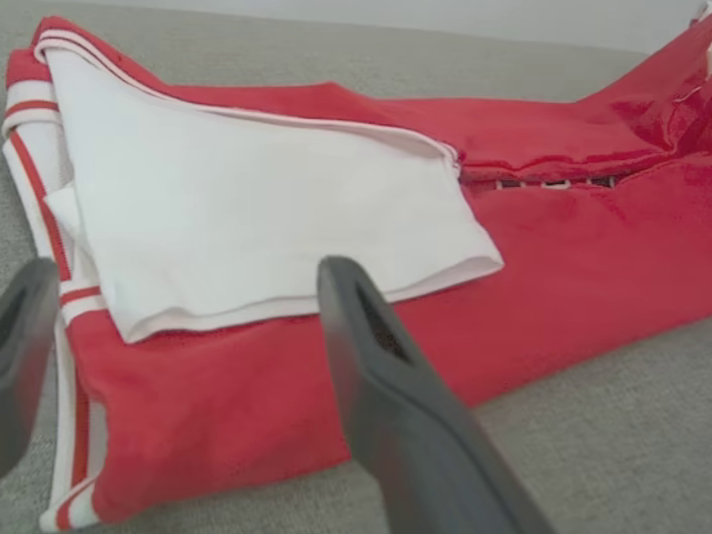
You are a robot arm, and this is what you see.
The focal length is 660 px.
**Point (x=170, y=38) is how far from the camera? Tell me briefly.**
The depth of point (x=170, y=38) is 33.8 centimeters.

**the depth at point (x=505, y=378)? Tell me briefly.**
The depth of point (x=505, y=378) is 22.0 centimeters.

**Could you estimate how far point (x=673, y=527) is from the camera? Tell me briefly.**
The camera sees point (x=673, y=527) at a depth of 21.8 centimeters.

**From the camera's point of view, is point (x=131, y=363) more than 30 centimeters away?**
No

